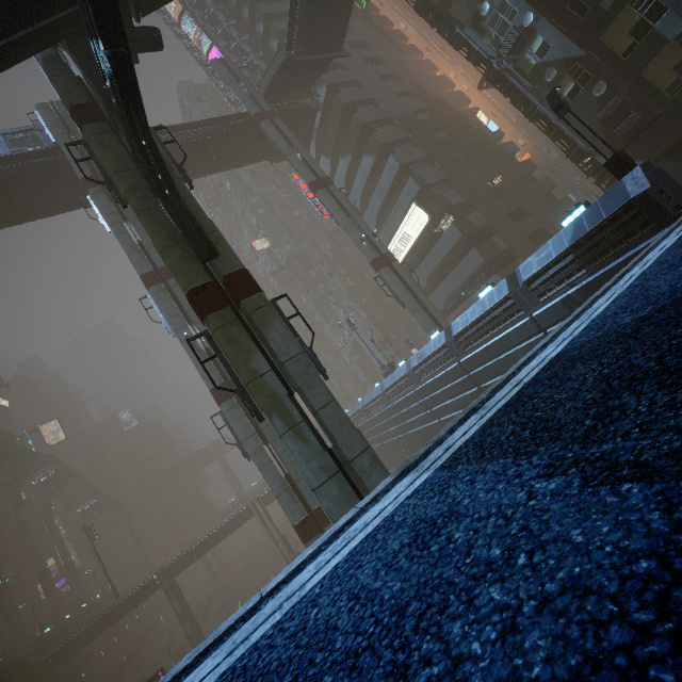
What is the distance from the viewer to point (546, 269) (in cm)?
1488

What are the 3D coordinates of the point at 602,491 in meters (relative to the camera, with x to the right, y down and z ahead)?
(1.09, 0.63, 1.42)

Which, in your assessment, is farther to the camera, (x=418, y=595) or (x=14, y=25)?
(x=14, y=25)

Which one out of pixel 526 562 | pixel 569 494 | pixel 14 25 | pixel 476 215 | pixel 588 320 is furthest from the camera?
pixel 476 215

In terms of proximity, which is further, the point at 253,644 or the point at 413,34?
the point at 413,34

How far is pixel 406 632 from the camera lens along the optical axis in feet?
4.72

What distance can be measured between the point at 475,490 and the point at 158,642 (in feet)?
306

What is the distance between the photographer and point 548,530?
4.69 feet

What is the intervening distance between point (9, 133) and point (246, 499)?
245 feet

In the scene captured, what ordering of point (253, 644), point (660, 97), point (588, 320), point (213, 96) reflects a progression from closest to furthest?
point (253, 644) → point (588, 320) → point (660, 97) → point (213, 96)

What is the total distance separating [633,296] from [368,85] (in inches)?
1634

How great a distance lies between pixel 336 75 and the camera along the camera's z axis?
35.5m

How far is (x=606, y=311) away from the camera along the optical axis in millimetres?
4566

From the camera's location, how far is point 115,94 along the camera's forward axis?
10.2 metres

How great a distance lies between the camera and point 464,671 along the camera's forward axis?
3.57ft

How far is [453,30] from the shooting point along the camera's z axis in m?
24.2

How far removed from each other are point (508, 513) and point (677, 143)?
26.7m

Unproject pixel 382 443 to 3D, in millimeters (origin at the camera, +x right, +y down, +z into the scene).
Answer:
(4388, 10998, 36469)

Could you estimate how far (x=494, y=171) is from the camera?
35.9 meters

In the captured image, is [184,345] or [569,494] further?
[184,345]

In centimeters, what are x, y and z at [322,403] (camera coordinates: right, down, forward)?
(-58, 192, 1052)

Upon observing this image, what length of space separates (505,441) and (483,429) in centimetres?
72

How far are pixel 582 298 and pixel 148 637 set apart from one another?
87.4 m
